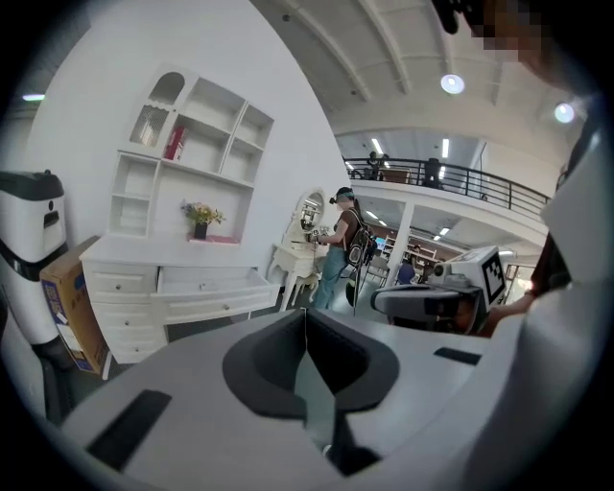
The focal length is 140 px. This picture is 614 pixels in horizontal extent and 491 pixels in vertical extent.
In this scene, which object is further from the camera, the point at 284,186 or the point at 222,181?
the point at 284,186

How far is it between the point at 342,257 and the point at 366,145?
5654mm

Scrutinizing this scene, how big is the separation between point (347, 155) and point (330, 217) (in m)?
4.476

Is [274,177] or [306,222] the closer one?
[274,177]

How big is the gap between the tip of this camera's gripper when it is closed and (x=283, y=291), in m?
2.027

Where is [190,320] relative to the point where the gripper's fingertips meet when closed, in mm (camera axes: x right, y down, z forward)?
(-485, 272, 348)

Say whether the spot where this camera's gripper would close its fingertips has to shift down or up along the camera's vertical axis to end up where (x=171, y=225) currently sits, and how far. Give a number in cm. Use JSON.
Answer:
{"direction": "up", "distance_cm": 18.0}

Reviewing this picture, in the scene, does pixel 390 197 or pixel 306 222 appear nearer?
pixel 306 222

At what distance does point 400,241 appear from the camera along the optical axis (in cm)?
338.1

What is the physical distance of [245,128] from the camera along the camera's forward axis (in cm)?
104.4

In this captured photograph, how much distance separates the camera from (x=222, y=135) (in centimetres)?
83.9

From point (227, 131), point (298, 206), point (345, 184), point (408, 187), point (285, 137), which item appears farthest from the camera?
point (408, 187)

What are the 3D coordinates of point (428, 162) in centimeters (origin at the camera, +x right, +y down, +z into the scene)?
(342.8, -223.7, 303.9)

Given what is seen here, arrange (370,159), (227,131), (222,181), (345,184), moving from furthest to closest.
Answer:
(370,159) → (345,184) → (222,181) → (227,131)

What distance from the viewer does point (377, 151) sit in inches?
190.66

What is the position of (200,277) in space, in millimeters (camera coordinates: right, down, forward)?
(-585, 199, 691)

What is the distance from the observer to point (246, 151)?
1111mm

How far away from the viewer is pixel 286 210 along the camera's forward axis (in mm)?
1690

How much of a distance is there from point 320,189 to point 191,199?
152.7cm

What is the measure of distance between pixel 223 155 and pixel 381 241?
588.6 centimetres

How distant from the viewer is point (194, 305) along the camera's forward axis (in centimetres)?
45.6

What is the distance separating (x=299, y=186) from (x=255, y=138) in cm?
75.6

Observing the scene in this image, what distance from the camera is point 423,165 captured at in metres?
3.177

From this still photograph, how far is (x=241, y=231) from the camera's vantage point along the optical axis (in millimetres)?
1165

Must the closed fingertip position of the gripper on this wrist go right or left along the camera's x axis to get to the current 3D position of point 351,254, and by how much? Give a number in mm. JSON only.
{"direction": "right", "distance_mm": 448}

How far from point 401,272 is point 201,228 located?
153.47 inches

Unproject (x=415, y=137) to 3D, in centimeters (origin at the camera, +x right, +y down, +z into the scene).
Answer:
(363.3, -347.0, 347.9)
